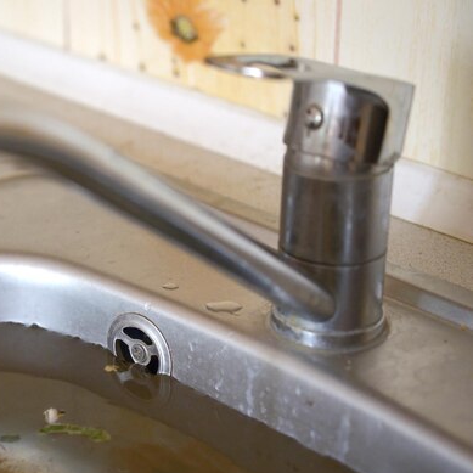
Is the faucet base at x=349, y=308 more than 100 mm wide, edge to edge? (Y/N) N
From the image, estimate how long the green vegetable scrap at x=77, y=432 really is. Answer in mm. Maybe 31 mm.
